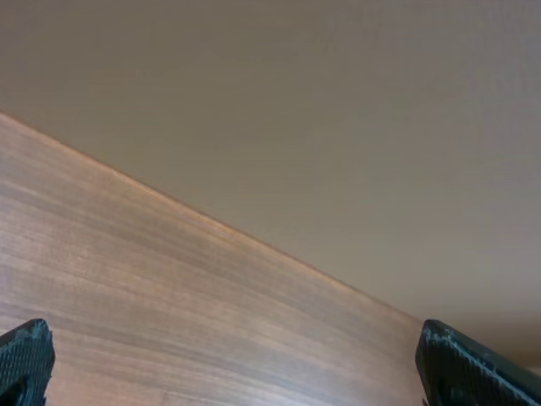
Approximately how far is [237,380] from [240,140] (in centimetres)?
34.4

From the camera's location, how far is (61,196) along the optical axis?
0.50m

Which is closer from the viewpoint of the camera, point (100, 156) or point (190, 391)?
point (190, 391)

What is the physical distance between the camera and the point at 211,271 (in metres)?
0.60

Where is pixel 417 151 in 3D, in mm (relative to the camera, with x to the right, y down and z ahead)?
(175, -62, 471)

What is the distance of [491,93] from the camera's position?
39.4 cm

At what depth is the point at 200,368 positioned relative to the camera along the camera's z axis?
1.695 feet

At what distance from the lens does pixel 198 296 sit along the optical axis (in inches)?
22.21

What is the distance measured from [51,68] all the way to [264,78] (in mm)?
258

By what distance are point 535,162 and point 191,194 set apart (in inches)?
18.02

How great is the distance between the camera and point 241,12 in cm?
35.3

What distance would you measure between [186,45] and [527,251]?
58.1 centimetres

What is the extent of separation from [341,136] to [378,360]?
48.5cm

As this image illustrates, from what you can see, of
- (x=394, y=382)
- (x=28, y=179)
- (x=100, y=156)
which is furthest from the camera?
(x=394, y=382)

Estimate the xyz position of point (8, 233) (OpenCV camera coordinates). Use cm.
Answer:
(-32.6, 3.8, 44.2)

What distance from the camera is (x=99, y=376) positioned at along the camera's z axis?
434 mm

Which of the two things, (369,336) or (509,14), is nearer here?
(509,14)

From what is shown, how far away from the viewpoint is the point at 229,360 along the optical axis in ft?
1.80

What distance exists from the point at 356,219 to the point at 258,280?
0.635 feet

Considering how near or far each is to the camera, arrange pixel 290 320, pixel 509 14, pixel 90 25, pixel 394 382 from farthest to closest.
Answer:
pixel 394 382
pixel 290 320
pixel 90 25
pixel 509 14

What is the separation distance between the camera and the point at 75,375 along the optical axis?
420 mm

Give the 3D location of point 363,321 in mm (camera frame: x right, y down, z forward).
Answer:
(181, 234, 760)

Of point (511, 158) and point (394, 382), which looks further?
point (394, 382)
